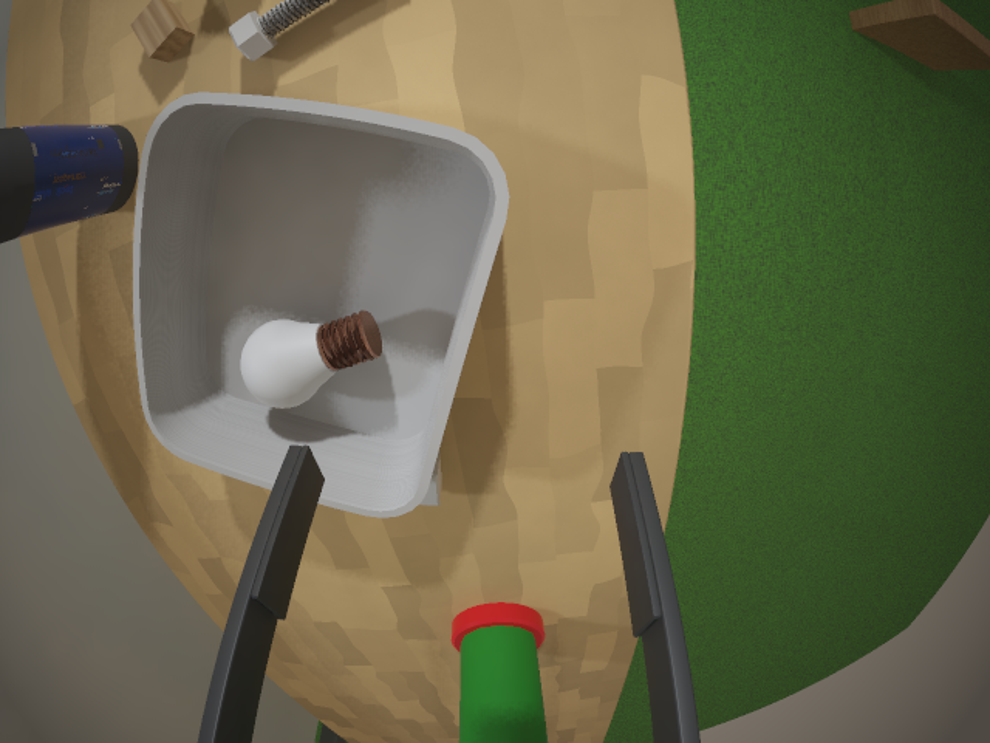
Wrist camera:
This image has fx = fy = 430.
forward reach from the fingertips to the bulb: 86 millimeters
the bulb sideways distance from gripper: left: 86 millimeters
remaining stroke from the fingertips to the block @ (x=164, y=31): 150 millimeters
sideways offset of the block @ (x=164, y=31) from fingertips: left: 176 millimeters
the bin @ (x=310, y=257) distance along gripper axis: 134 millimeters
tool tip to the bottle along axis: 93 millimeters
fingertips → pixel (x=410, y=417): 154 millimeters
pixel (x=279, y=344) camera distance: 191 millimeters
